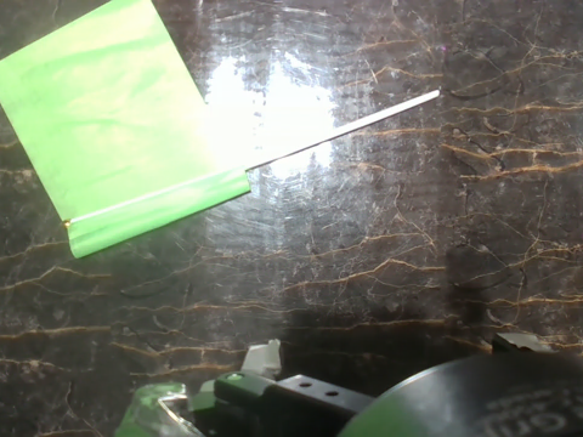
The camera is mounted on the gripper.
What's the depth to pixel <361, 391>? 42.8 cm
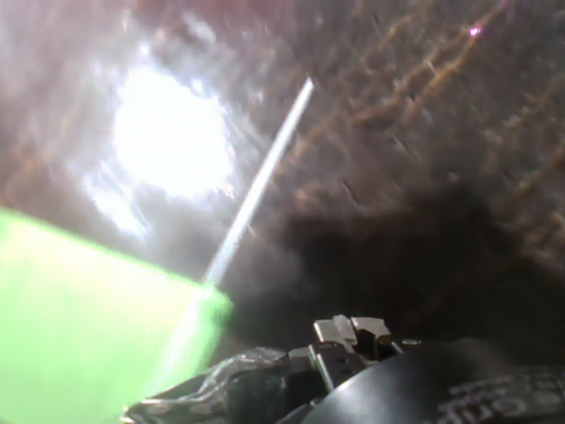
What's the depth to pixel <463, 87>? 39.5 cm
